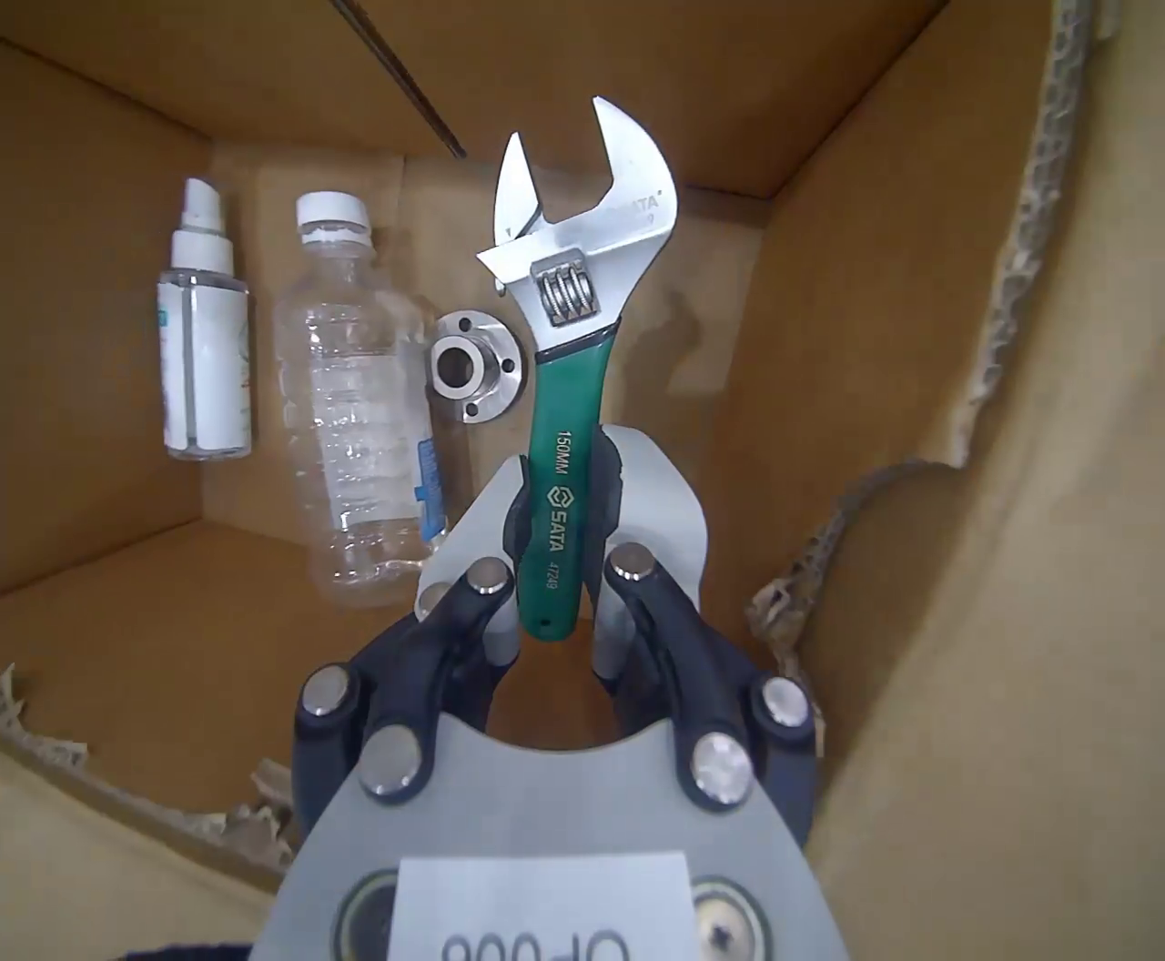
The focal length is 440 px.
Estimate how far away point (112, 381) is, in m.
0.204
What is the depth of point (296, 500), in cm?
25.5
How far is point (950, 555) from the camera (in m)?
0.060
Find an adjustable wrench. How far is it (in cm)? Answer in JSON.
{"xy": [583, 271], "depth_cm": 9.6}
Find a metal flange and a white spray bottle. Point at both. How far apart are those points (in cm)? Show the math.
Metal flange: at (479, 363), depth ≈ 20.3 cm
White spray bottle: at (205, 363), depth ≈ 21.5 cm
Difference across the image ≈ 14.1 cm
Depth difference = 21.5 - 20.3 = 1.2 cm
Total distance = √(difference across the image² + depth difference²) = √(14.1² + 1.2²) = 14.2 cm
